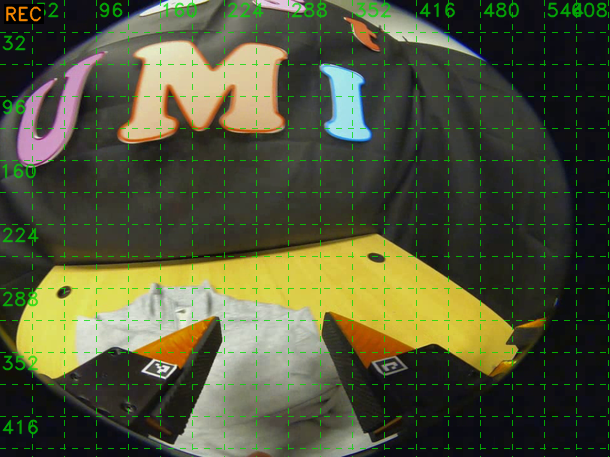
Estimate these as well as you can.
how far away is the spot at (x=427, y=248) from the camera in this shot 64.5 centimeters or so.
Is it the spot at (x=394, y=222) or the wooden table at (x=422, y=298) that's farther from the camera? It would be the spot at (x=394, y=222).
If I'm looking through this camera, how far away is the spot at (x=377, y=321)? It's roughly 30.8 centimeters from the lens.
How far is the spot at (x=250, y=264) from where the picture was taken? I'd say 42.8 centimeters.
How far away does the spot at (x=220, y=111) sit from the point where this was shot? Depth: 30.5 centimeters.
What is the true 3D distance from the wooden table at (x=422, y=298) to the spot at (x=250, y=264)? Approximately 39.4 centimeters.
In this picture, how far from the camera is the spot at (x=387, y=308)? Roughly 34.2 centimeters from the viewpoint.
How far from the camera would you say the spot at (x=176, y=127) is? Around 27.9 centimeters.
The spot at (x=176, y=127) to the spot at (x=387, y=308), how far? roughly 55.4 centimeters
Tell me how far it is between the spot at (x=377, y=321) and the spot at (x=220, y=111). It's about 52.4 centimeters.
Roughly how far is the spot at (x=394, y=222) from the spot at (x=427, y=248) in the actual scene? Around 17.8 centimeters.
